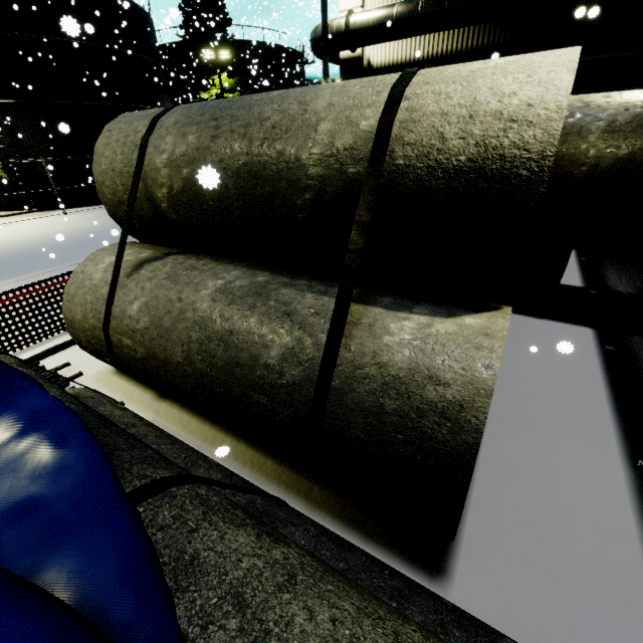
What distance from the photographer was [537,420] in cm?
405

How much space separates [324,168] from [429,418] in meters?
2.18

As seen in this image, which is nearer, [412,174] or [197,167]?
[412,174]

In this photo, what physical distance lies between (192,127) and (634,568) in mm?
5925

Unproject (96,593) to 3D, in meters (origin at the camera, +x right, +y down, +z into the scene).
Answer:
(-0.67, 0.82, 0.96)

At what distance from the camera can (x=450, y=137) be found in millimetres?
2279

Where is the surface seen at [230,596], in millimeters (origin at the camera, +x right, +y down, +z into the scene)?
(-310, 938, 1098)

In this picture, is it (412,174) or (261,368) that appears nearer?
(412,174)

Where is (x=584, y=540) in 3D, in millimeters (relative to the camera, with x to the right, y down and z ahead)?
(2329, 1937, 2850)

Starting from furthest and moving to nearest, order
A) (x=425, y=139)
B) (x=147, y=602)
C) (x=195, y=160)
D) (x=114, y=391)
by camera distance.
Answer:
(x=114, y=391) → (x=195, y=160) → (x=425, y=139) → (x=147, y=602)

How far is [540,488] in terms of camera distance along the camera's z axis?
10.8 ft

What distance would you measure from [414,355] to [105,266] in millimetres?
4292

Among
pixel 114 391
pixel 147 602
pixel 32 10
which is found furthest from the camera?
pixel 32 10

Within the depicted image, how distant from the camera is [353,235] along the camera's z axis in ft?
8.33

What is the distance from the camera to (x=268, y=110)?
124 inches

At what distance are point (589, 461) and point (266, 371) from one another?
144 inches

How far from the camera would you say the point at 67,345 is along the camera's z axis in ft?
19.9

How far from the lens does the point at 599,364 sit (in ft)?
16.4

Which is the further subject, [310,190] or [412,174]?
[310,190]

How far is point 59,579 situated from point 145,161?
429 cm

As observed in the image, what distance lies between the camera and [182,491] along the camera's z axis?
1.54m

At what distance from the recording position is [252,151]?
3148 mm

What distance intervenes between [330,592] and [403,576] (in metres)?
1.18
